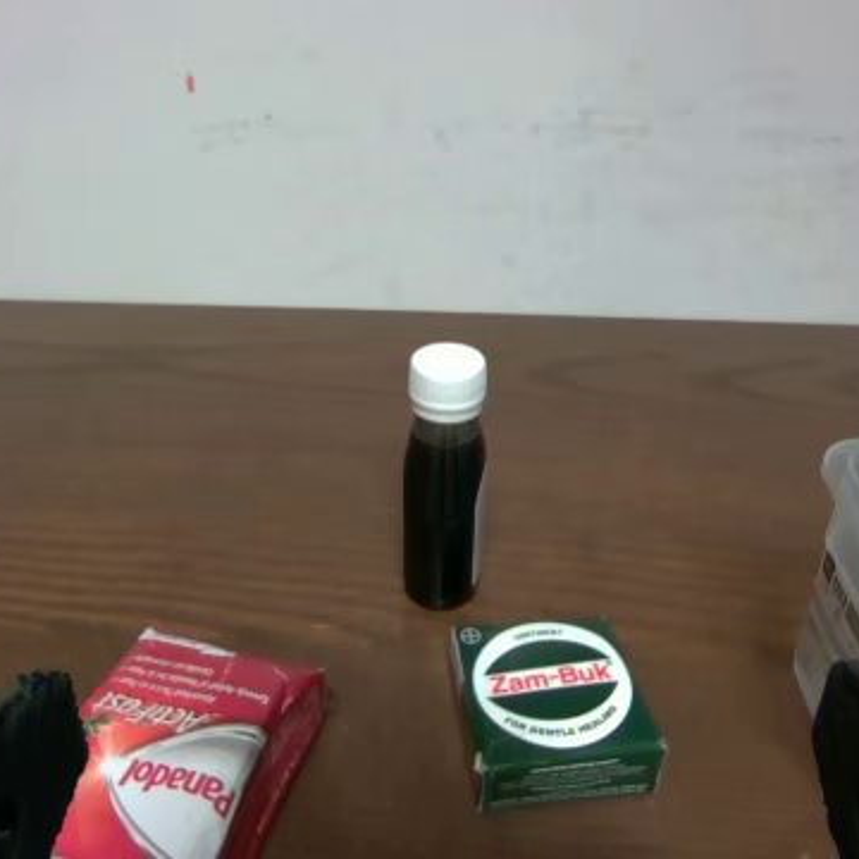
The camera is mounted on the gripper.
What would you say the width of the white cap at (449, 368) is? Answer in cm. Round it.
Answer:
3
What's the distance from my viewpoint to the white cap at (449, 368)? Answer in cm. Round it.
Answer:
29
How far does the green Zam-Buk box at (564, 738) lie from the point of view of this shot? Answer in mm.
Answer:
258
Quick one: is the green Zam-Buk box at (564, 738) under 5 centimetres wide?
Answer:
no
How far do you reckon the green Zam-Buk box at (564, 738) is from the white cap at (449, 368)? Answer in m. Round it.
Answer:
0.14
